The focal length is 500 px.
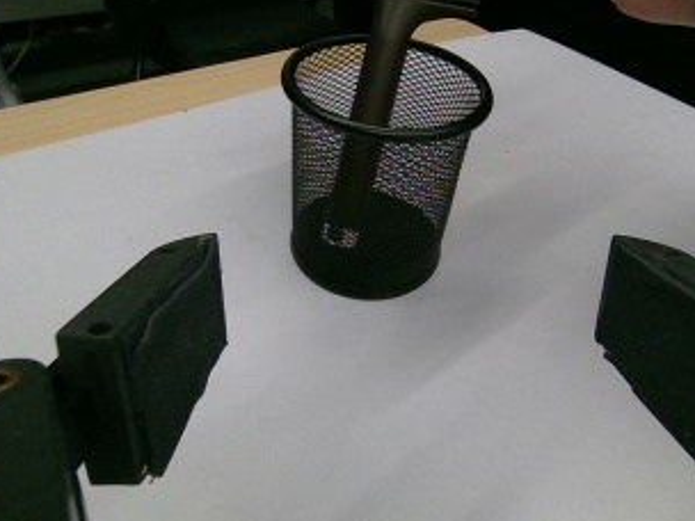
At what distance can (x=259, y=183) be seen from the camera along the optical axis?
0.31 metres

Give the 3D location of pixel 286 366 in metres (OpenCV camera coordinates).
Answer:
(-0.027, 0.047, 0.224)

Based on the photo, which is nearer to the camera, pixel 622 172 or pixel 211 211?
pixel 211 211

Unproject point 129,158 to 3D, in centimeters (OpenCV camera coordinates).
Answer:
(-13.8, -6.5, 32.4)

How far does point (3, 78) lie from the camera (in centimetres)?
141.0

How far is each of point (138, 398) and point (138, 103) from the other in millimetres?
391

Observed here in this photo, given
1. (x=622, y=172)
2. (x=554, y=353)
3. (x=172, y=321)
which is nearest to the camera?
(x=172, y=321)

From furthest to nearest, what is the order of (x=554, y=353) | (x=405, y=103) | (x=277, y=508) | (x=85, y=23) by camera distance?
(x=85, y=23)
(x=405, y=103)
(x=554, y=353)
(x=277, y=508)

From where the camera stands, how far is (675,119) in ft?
1.37

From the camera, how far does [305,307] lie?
248 mm

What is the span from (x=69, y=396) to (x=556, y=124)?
406 millimetres

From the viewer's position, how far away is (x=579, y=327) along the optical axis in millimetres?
248

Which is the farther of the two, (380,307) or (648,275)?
(380,307)

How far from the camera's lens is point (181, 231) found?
0.28 meters

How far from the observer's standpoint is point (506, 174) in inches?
13.34

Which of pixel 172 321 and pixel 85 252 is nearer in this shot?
pixel 172 321

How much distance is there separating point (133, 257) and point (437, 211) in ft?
0.52

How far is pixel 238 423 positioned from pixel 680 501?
181mm

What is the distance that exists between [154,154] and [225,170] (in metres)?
0.05

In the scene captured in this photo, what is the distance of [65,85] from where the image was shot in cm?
163.7

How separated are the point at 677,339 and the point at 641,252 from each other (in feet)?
0.06

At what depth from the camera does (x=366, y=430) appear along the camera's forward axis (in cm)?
20.4

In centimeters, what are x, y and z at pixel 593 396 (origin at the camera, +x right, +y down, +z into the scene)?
(11.3, 6.3, 22.0)
